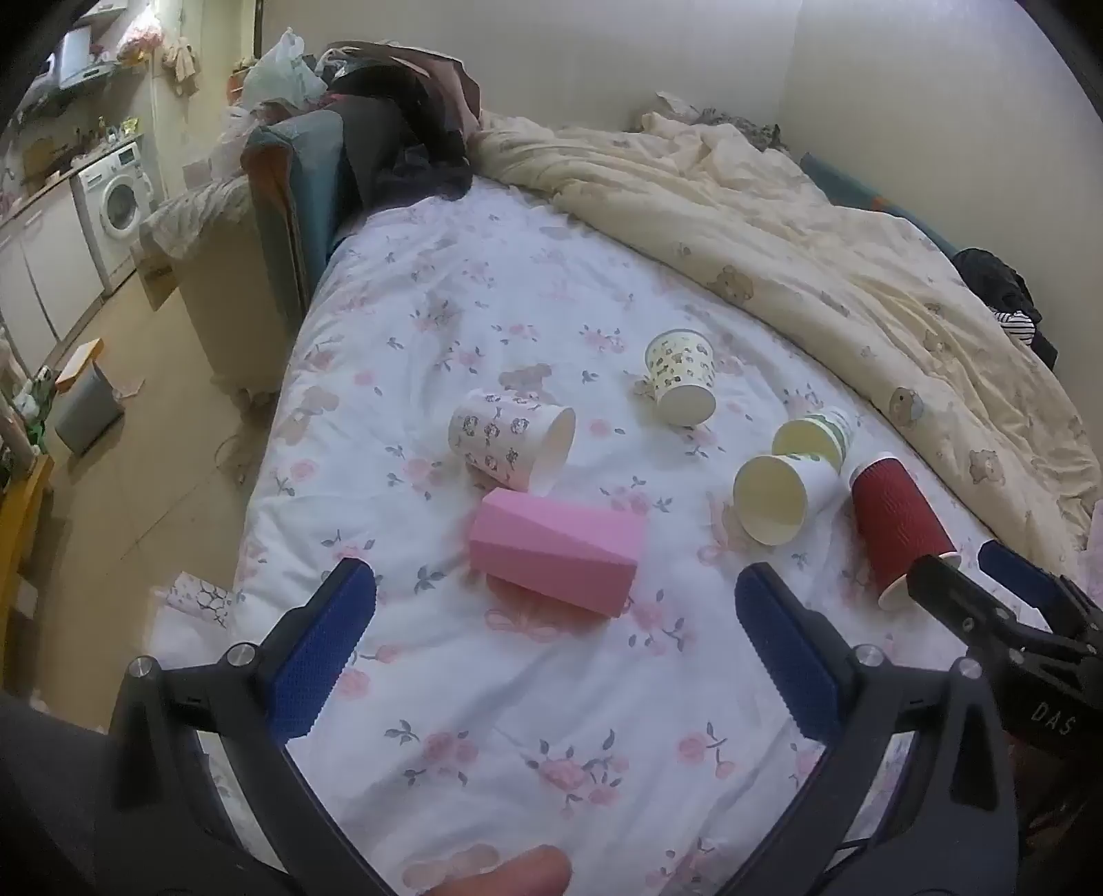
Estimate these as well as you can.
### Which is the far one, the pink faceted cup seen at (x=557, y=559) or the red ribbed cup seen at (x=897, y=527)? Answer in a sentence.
Measured from the camera, the farther of the pink faceted cup seen at (x=557, y=559) and the red ribbed cup seen at (x=897, y=527) is the red ribbed cup.

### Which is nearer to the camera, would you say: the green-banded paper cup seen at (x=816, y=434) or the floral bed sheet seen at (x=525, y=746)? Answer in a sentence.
Measured from the camera, the closer of the green-banded paper cup seen at (x=816, y=434) and the floral bed sheet seen at (x=525, y=746) is the floral bed sheet.

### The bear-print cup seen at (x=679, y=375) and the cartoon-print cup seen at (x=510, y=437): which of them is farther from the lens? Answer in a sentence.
When the bear-print cup seen at (x=679, y=375) and the cartoon-print cup seen at (x=510, y=437) are compared by camera distance, the farther is the bear-print cup.

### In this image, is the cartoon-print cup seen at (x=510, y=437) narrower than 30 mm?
No

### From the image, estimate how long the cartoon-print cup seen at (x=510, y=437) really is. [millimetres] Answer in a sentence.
Taking its longest dimension, the cartoon-print cup seen at (x=510, y=437) measures about 90 mm.

